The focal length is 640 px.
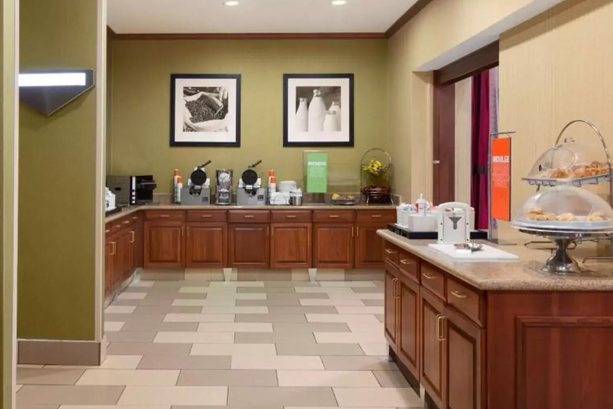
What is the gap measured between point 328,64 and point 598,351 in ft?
19.9

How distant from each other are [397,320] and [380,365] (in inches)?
19.3

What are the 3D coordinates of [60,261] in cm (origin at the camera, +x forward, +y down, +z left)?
(428, 39, 169)

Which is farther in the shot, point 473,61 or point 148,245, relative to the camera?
point 148,245

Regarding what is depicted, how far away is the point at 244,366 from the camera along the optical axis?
14.4 feet

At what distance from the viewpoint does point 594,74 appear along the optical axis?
3.73 meters

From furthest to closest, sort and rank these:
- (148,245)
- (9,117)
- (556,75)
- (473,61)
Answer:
(148,245) → (473,61) → (556,75) → (9,117)

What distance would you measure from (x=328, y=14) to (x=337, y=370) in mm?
4237

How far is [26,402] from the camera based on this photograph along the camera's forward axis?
3632 mm

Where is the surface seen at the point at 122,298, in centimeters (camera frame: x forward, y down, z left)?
(655, 97, 192)

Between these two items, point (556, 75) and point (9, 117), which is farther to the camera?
point (556, 75)

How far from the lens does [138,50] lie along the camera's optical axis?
315 inches

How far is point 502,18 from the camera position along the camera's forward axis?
4623 millimetres

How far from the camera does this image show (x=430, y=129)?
7132 millimetres

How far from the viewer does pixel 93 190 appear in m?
4.24

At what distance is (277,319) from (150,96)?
3731mm

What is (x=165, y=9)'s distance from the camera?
6.75 m

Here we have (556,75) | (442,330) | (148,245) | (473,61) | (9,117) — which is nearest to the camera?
(9,117)

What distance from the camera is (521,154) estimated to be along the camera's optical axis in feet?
15.5

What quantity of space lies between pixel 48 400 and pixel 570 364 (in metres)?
2.78

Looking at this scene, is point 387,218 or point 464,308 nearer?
point 464,308

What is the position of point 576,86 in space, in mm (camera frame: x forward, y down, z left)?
(3924, -696, -1567)

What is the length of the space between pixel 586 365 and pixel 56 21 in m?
3.69
